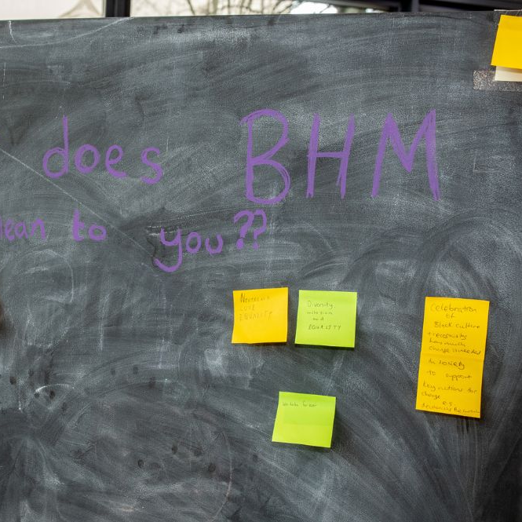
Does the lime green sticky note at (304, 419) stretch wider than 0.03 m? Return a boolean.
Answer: true
